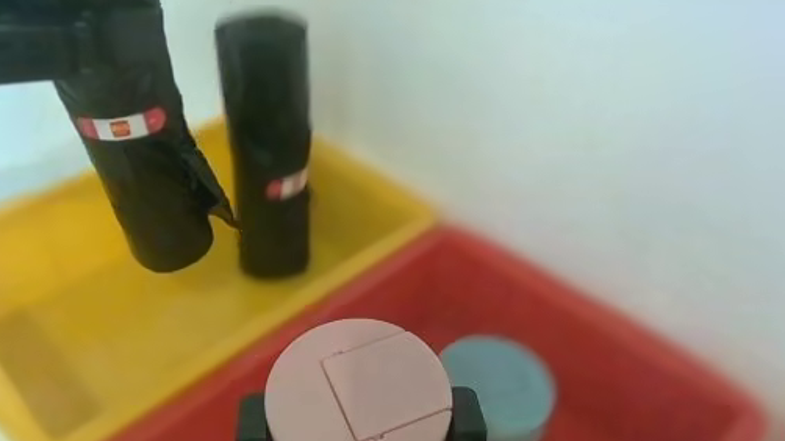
object length the twin black roll	15.5 cm
camera depth of the twin black roll	32.9 cm
width (the twin black roll)	4.4 cm
farther one between the blue-lidded jar at (499, 390) and the pink-lidded jar at (352, 405)	the blue-lidded jar
